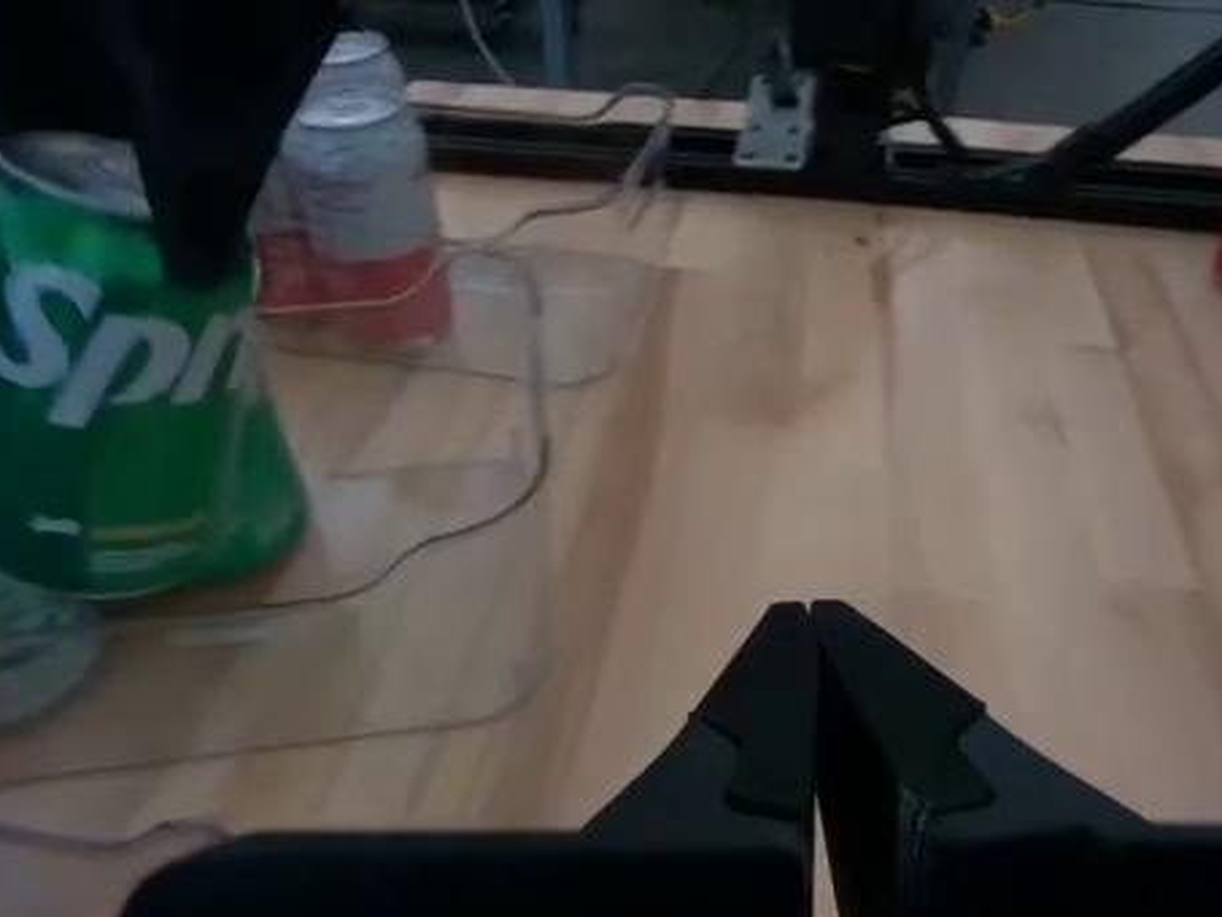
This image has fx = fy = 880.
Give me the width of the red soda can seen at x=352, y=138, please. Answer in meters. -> 0.064
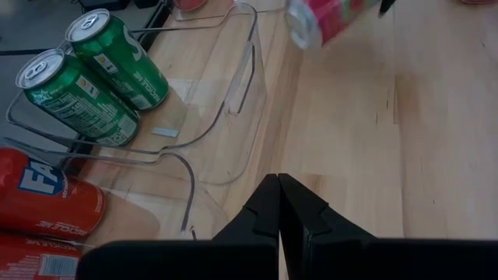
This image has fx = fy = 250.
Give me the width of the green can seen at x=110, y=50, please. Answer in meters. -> 0.057
